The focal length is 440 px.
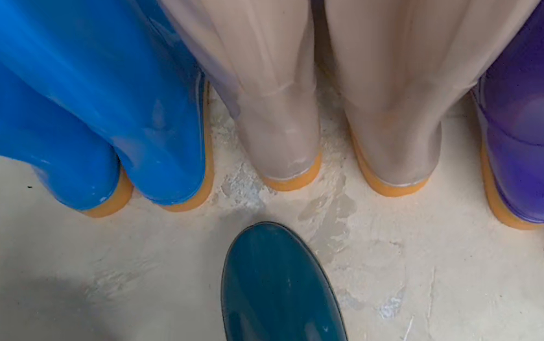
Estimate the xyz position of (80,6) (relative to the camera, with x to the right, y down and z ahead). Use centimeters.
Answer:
(-8.6, -6.9, 21.3)

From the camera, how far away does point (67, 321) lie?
1.207ft

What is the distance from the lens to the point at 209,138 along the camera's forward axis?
1.307 ft

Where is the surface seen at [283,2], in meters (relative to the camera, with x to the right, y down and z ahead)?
(0.006, -0.066, 0.192)

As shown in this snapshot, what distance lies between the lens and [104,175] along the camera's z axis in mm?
362

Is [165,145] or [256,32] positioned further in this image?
[165,145]

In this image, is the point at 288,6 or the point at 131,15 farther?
the point at 131,15

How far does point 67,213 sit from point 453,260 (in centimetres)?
33.7

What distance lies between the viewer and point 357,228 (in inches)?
13.76

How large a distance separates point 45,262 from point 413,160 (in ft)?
1.060

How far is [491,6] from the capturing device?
0.168 metres

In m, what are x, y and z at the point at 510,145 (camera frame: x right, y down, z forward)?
(0.159, -0.016, 0.282)

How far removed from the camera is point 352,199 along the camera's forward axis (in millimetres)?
360

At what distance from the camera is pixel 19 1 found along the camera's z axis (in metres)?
0.165

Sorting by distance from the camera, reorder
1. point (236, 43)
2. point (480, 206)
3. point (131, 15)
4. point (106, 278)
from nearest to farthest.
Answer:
point (236, 43)
point (131, 15)
point (480, 206)
point (106, 278)

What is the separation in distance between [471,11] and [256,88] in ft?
0.343

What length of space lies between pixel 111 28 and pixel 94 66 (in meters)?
0.038

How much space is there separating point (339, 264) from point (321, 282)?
0.033 meters

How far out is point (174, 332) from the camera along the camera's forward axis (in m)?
0.346

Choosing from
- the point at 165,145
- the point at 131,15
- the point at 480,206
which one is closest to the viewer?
the point at 131,15

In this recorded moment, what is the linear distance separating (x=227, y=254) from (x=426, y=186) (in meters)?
0.169

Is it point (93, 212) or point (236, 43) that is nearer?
point (236, 43)

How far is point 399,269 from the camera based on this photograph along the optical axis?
0.331 m
